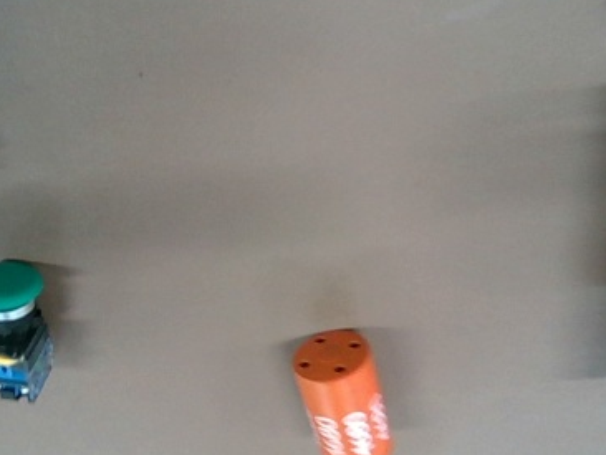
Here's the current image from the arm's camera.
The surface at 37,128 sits 12.4 inches from the camera.
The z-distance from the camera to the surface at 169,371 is 15.5 inches.
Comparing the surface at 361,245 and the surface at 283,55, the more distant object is the surface at 361,245.
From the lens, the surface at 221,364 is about 15.3 inches away.
